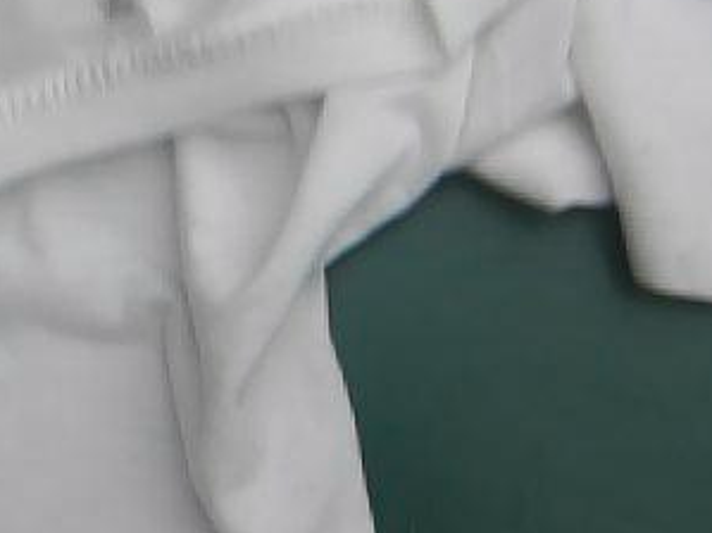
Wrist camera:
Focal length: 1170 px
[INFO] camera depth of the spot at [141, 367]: 30.7cm
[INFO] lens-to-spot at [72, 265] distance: 31.0cm
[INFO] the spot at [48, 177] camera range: 31.5cm
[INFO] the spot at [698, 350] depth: 32.3cm
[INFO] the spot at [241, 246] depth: 31.1cm
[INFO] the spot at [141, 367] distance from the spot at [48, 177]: 5.8cm
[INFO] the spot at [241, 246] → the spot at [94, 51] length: 6.4cm
